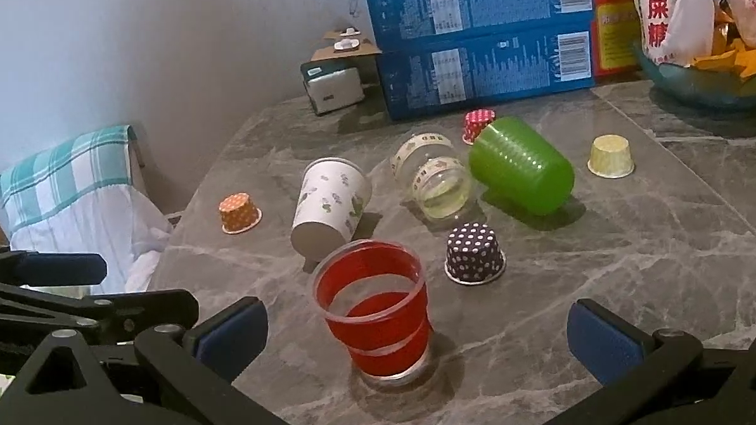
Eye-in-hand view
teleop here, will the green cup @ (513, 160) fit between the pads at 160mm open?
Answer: Yep.
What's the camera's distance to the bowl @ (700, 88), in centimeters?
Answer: 48.3cm.
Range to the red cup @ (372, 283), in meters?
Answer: 0.314m.
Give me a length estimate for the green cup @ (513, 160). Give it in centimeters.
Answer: 10.0cm.
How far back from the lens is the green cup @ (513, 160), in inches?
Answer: 16.1in.
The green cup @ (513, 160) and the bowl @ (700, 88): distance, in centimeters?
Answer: 27.9cm.
